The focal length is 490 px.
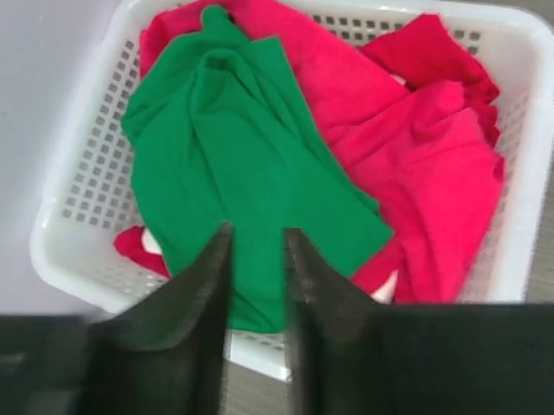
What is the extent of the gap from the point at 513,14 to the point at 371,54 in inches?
3.82

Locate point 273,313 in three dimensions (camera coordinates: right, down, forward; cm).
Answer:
(-0.2, 7.2, 34.0)

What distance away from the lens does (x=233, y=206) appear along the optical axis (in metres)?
0.34

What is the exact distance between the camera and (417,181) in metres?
0.31

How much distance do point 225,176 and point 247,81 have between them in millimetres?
68

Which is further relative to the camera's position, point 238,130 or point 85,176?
point 85,176

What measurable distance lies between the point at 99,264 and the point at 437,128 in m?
0.29

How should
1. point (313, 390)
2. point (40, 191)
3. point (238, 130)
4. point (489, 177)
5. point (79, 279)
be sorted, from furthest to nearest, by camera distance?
1. point (40, 191)
2. point (79, 279)
3. point (238, 130)
4. point (489, 177)
5. point (313, 390)

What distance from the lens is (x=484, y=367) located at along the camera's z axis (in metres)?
0.03

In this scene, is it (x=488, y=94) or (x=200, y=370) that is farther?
(x=488, y=94)

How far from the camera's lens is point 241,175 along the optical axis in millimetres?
335

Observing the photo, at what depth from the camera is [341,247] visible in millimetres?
311

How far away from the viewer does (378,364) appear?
0.147 feet

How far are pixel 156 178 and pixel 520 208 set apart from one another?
0.26 meters

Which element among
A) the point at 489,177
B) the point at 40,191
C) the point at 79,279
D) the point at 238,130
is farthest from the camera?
the point at 40,191

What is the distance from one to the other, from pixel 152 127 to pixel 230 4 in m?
0.11

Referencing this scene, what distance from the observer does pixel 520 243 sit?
278 mm

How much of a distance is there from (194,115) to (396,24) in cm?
15.8

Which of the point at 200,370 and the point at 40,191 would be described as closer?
the point at 200,370

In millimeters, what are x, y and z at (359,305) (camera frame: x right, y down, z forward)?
(15, 17, 88)

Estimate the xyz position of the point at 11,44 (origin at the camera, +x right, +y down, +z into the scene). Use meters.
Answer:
(-0.190, -0.117, 0.339)

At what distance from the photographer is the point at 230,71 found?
337 mm

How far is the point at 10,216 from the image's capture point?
378 millimetres
